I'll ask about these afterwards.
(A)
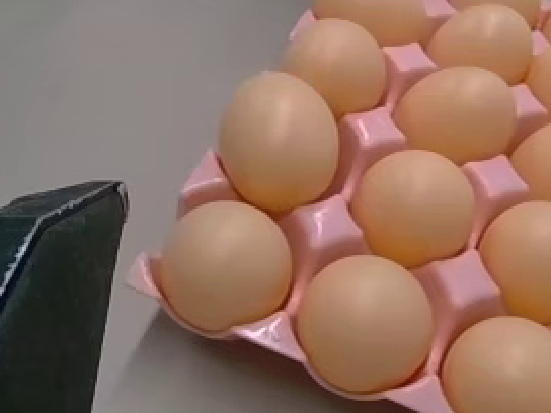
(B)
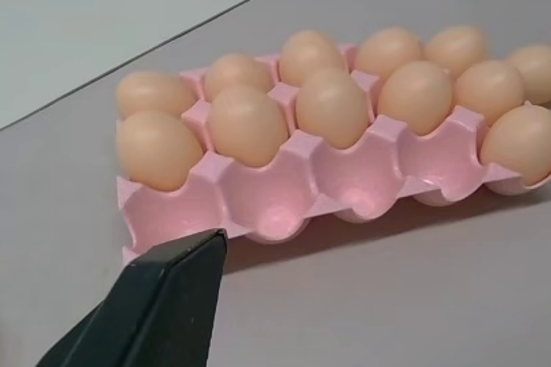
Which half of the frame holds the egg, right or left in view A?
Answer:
right
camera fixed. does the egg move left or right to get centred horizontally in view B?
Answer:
right
